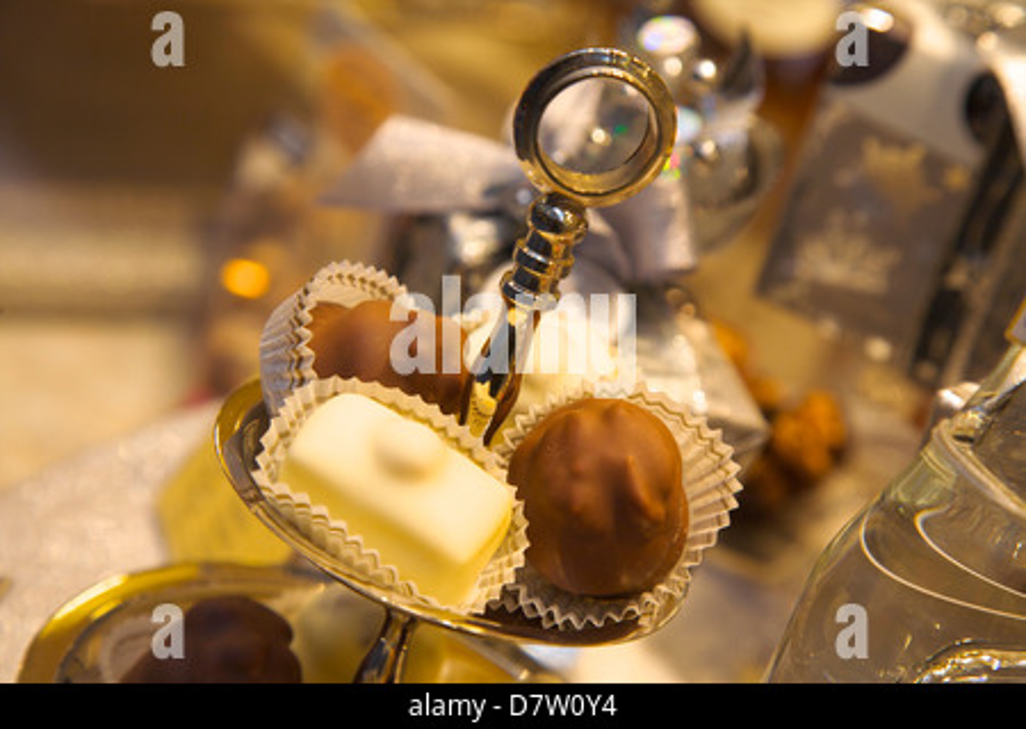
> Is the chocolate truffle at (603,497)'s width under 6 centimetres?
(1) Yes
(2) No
1
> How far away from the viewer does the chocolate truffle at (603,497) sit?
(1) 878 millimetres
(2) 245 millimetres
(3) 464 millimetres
2
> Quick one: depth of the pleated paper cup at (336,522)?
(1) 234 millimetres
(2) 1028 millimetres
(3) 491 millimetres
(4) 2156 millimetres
1
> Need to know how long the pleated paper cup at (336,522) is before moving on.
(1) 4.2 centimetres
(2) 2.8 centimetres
1
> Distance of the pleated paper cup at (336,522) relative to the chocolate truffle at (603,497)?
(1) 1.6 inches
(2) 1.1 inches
1
